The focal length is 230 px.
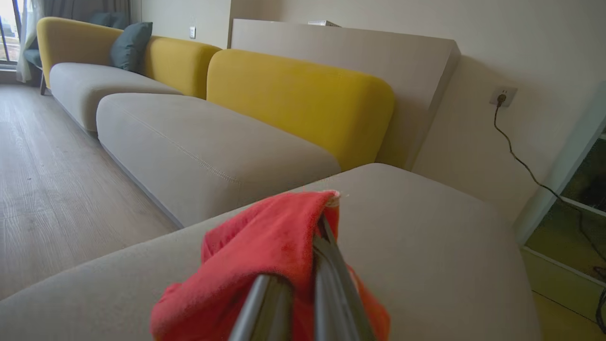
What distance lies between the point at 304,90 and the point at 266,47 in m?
0.629

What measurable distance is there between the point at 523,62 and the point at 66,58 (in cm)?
282.4

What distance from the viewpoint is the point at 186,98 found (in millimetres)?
1178

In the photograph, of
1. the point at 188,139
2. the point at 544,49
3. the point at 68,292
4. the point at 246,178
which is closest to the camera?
the point at 68,292

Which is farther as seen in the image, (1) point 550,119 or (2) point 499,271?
(1) point 550,119

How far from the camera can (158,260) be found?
0.285 m

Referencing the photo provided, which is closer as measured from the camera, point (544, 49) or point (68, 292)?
point (68, 292)

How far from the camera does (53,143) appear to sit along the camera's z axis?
1164 mm

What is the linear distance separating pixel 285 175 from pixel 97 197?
785mm

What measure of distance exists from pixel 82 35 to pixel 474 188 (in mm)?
2787

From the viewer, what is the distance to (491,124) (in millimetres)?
1001

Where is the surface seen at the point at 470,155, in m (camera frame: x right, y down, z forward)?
(0.775, -0.063, 1.066)

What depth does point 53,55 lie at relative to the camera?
163.8 cm

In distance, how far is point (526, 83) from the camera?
90.9 centimetres

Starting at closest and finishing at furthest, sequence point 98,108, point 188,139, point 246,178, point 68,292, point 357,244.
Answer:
1. point 68,292
2. point 357,244
3. point 246,178
4. point 188,139
5. point 98,108

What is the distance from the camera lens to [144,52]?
174.6 centimetres

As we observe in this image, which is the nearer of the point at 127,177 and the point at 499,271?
the point at 499,271

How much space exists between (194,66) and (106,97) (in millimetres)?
535

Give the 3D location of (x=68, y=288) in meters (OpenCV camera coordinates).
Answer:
(-0.248, 0.126, 0.236)

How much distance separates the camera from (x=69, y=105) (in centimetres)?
129.1

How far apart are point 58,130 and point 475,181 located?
226.7 centimetres

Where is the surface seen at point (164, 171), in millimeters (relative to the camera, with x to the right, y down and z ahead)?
(-418, 7, 708)

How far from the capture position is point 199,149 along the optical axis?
658 millimetres
